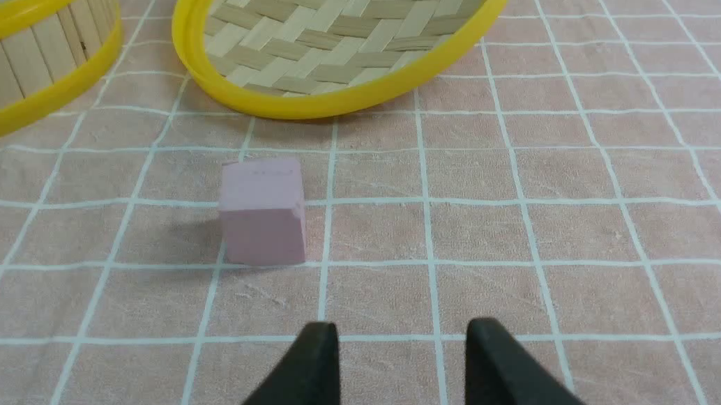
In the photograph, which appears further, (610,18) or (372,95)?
(610,18)

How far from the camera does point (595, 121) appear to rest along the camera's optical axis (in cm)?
37.0

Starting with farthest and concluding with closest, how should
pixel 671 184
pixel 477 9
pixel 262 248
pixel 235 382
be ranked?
pixel 477 9 → pixel 671 184 → pixel 262 248 → pixel 235 382

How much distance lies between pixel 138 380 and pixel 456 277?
0.461 feet

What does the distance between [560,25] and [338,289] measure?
0.944 feet

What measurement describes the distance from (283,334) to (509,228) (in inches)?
4.74

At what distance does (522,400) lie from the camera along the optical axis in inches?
3.31

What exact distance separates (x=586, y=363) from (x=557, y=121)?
0.166m

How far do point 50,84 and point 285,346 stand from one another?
9.15 inches

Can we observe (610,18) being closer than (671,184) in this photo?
No

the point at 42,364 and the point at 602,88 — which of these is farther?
the point at 602,88

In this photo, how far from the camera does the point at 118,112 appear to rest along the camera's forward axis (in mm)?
385

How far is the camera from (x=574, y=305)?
27.3 centimetres

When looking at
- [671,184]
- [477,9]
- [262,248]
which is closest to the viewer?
[262,248]

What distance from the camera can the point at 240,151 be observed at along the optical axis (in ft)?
1.169

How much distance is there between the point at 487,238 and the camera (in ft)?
0.997

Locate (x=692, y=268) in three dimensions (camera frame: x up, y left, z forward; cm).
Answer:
(-3.0, -15.1, 28.5)

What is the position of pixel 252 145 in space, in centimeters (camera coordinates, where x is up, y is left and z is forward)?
(3.2, 6.1, 36.0)

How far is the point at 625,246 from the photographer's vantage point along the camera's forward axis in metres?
0.297

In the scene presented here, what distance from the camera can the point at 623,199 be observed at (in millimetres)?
320

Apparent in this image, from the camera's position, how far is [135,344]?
265mm

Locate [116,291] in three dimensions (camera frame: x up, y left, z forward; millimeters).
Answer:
(-40, 109, 285)

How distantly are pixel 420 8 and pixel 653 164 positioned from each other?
0.174 metres
